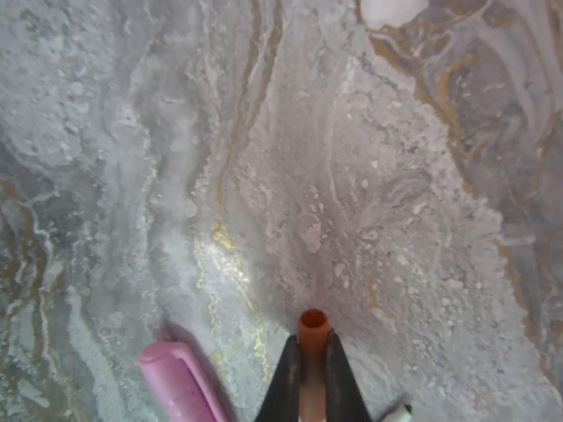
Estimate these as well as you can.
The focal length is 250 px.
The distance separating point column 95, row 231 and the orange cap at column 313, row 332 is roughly 9 cm.
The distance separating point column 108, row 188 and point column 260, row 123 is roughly 6 cm.
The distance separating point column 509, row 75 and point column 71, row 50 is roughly 14 cm.
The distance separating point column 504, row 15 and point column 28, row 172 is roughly 16 cm.
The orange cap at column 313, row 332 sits 9 cm from the camera.
